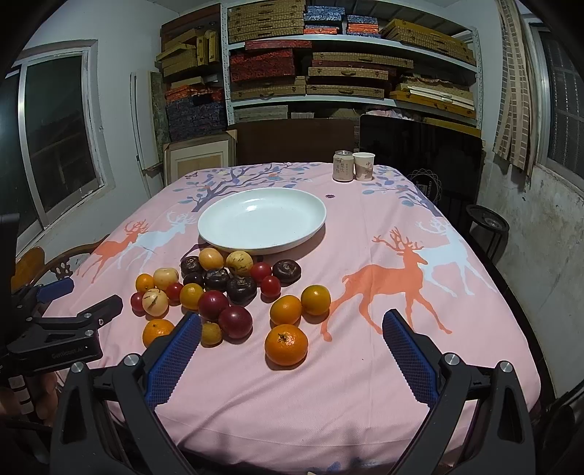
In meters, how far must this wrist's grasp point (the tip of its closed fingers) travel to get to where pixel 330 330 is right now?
0.14

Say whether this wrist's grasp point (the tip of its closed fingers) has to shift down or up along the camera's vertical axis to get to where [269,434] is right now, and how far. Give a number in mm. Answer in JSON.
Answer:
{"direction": "down", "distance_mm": 129}

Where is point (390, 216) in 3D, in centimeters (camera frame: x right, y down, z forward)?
(21.6, -7.2, 46.8)

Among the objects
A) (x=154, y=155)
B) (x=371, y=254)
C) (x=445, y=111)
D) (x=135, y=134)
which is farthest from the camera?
(x=154, y=155)

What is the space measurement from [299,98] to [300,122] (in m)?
0.18

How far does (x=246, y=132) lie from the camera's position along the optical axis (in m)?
1.43

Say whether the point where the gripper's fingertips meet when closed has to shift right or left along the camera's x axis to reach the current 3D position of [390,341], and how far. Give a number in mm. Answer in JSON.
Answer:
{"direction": "right", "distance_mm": 47}

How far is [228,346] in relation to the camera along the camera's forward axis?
23.9 centimetres

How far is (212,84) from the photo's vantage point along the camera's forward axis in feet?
5.37

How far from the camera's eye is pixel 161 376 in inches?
2.53

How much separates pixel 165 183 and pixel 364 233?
1715mm

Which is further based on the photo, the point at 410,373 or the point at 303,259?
the point at 303,259

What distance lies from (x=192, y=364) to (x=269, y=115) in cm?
161.4

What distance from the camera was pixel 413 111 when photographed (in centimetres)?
123.5

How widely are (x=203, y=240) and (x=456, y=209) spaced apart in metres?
1.77

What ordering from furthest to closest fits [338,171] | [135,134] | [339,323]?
[135,134] > [338,171] > [339,323]

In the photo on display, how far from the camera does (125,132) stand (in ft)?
3.64

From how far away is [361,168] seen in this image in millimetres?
649

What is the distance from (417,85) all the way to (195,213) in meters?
1.69

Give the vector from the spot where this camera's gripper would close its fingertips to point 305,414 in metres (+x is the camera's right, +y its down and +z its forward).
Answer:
(0.010, 0.116, 0.038)

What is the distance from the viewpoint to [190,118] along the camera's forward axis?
147.3cm

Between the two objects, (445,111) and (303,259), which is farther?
(445,111)

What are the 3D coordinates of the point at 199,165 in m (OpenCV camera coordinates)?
(-0.711, -0.632, 1.513)

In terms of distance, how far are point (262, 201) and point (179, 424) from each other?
1.587 ft

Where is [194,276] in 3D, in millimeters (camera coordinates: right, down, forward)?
(-149, 40, 313)

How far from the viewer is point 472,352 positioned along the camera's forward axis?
190 millimetres

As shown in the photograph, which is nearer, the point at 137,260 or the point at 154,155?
the point at 137,260
